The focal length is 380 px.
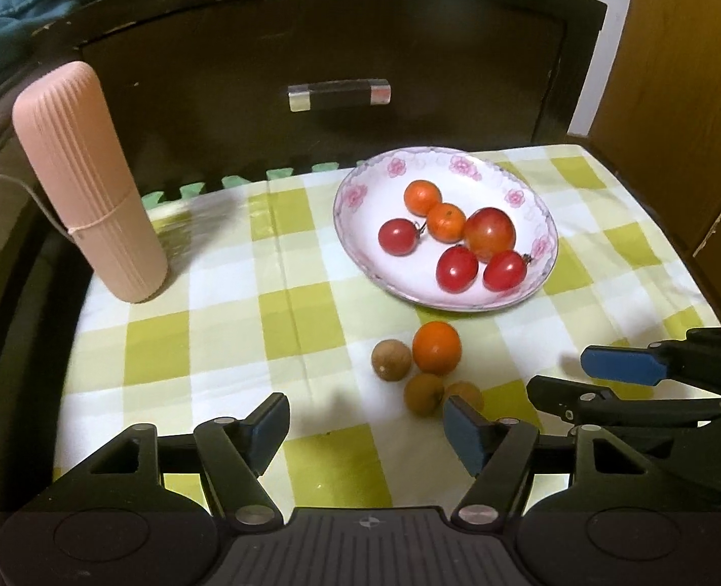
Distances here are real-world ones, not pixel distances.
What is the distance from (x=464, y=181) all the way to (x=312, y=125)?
0.496 feet

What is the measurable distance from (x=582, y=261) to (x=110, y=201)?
14.66 inches

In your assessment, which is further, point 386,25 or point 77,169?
point 386,25

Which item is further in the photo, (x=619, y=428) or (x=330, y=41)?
(x=330, y=41)

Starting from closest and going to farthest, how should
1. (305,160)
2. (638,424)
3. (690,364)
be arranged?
(638,424)
(690,364)
(305,160)

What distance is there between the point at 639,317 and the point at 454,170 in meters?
0.217

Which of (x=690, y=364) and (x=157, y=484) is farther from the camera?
(x=690, y=364)

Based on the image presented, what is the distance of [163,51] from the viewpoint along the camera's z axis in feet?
0.780

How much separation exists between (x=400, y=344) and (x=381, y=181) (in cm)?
16.1

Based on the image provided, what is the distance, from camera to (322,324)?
0.862 ft

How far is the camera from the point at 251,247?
30.3cm

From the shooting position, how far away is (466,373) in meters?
0.244

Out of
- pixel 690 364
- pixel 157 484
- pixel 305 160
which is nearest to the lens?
pixel 157 484

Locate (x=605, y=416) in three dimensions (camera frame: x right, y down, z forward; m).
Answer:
(0.093, 0.045, 0.116)

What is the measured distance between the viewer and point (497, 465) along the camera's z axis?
2.95 inches

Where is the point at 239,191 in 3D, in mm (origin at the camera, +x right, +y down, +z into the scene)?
(-115, -98, 341)

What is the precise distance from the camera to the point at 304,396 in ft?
0.759

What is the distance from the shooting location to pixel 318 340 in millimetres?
255

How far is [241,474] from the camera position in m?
0.073

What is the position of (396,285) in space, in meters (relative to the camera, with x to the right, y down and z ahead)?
(0.025, -0.005, 0.262)

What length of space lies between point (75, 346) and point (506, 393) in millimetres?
329

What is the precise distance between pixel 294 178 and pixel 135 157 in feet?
0.538

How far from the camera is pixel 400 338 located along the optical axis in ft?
0.848
